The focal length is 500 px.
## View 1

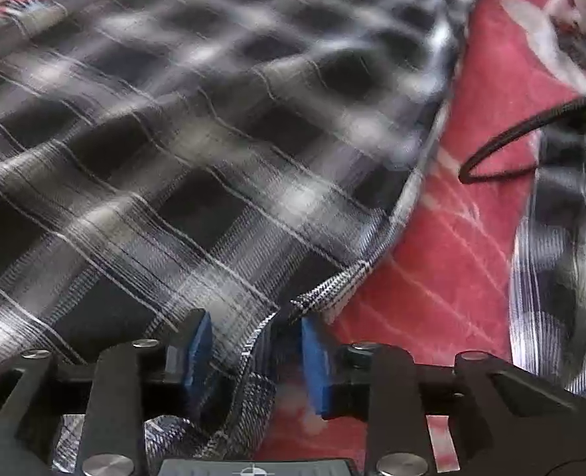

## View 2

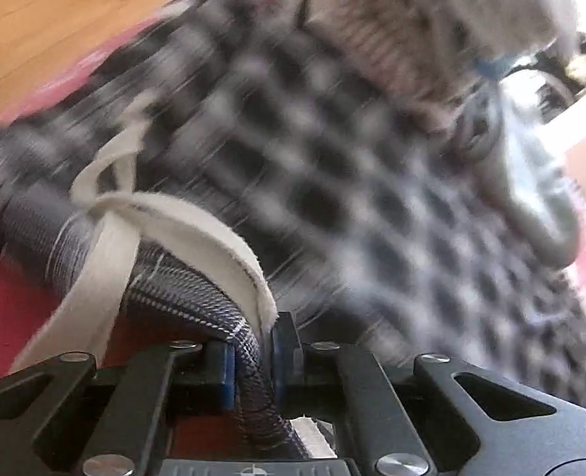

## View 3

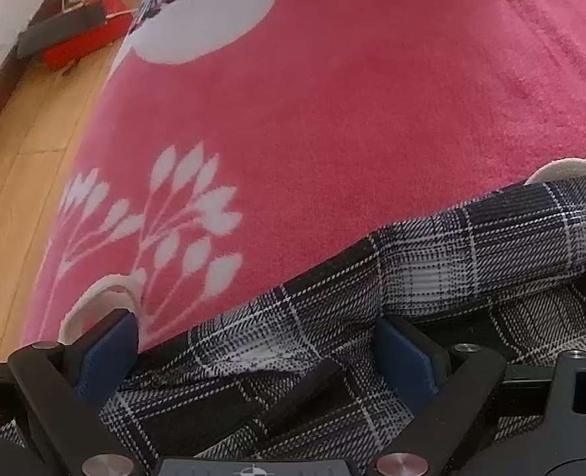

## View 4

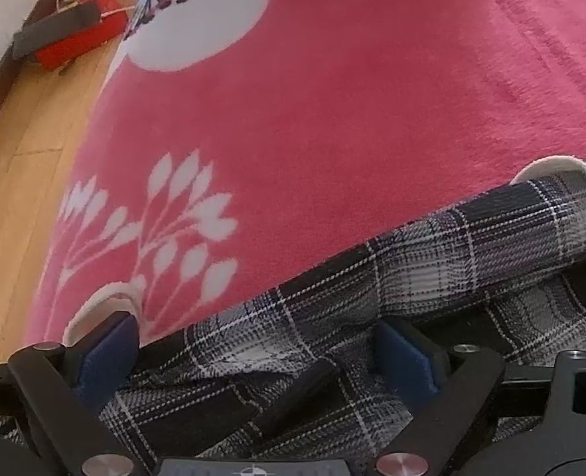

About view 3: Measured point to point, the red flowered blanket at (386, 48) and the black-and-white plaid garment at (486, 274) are 0.144 meters apart.
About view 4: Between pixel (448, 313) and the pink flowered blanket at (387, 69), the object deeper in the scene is the pink flowered blanket at (387, 69).
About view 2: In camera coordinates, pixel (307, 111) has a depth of 0.337 meters.
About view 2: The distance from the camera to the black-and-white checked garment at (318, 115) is 0.344 meters.
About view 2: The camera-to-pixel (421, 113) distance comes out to 0.477 meters.
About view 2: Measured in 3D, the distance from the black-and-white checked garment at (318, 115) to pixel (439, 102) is 0.197 meters.
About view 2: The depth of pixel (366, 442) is 0.068 meters.
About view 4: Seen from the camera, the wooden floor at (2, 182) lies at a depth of 0.880 meters.
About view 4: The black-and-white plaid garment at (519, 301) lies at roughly 0.150 meters from the camera.
